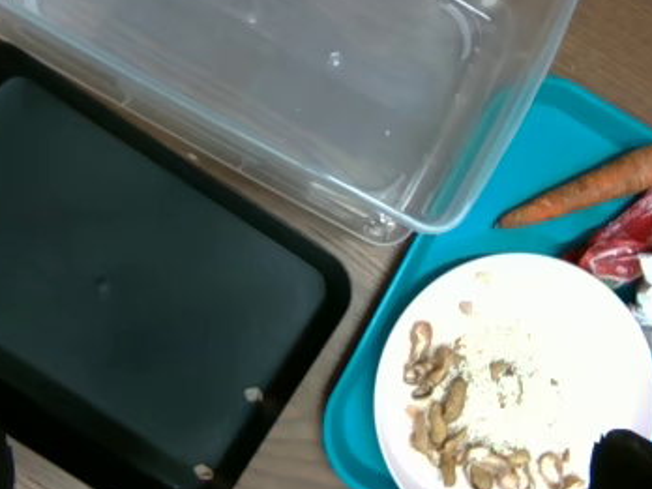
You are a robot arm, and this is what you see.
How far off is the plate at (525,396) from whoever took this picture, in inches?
15.7 inches.
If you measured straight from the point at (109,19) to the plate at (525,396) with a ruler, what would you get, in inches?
14.3 inches.
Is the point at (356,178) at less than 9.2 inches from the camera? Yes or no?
No.
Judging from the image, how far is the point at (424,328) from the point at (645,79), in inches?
9.4 inches.
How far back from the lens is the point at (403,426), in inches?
15.5 inches.
